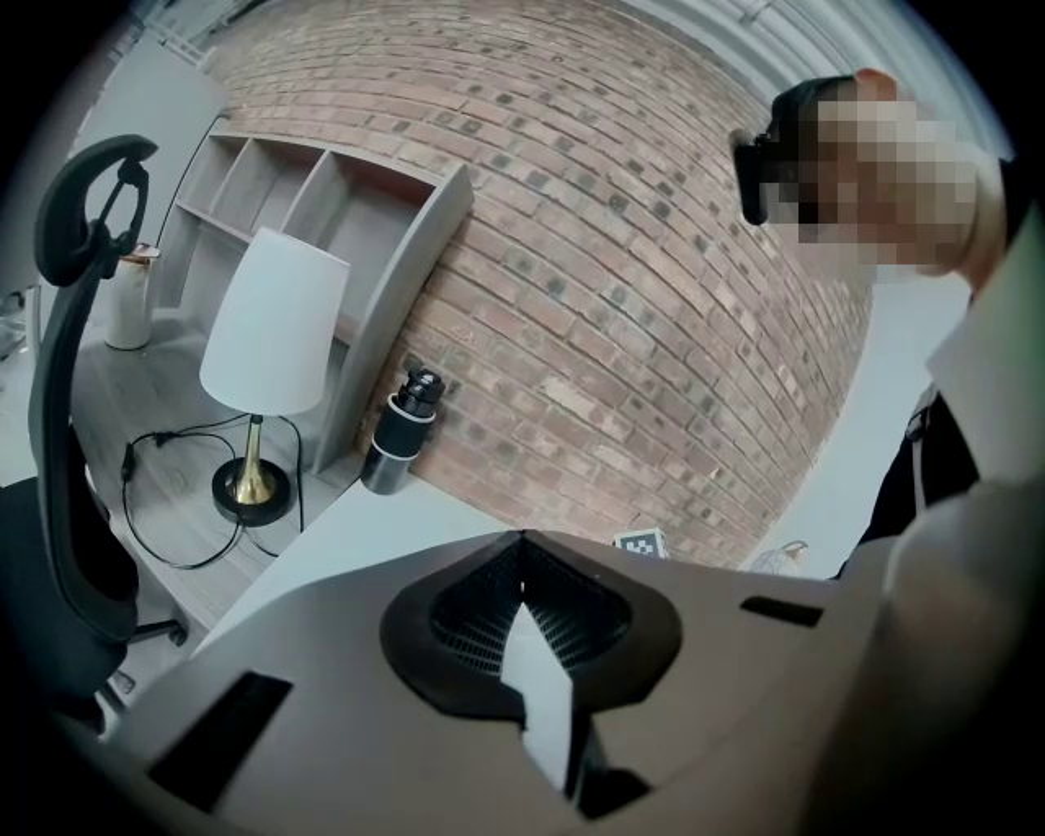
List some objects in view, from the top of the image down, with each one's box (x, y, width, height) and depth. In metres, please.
black insulated bottle: [361, 367, 85, 128]; 0.386 m
black cap: [395, 367, 51, 49]; 0.388 m

